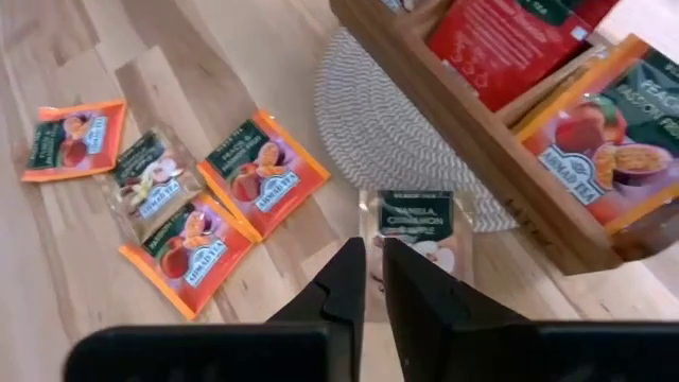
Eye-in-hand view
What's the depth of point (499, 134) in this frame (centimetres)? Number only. 16.7
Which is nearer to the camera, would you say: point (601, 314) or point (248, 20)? point (601, 314)
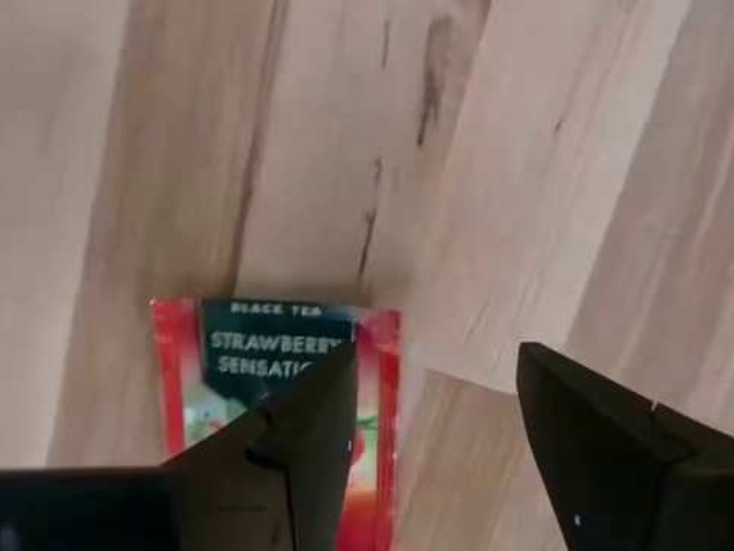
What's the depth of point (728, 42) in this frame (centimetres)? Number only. 11.0
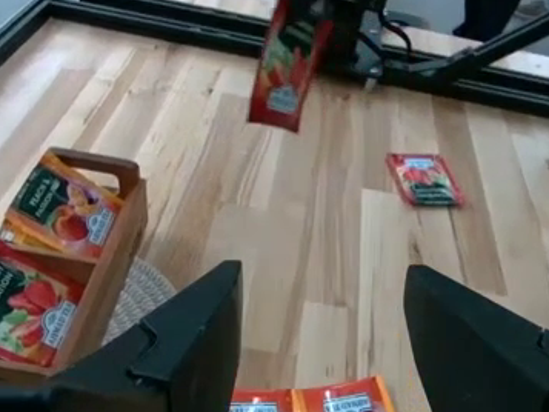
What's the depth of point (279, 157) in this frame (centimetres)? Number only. 51.1
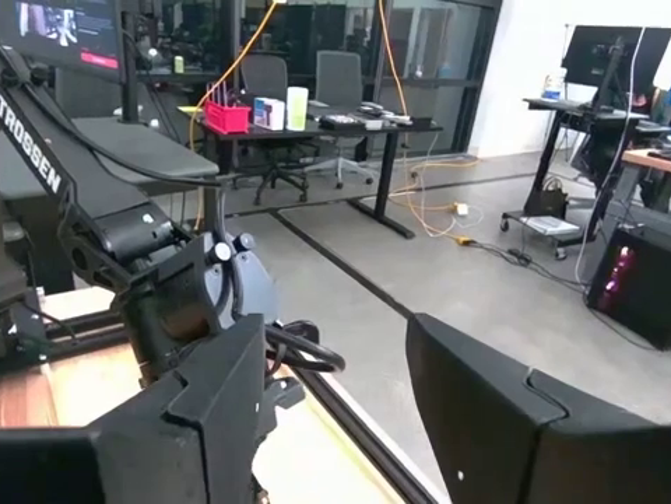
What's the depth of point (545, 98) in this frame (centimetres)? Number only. 314.8
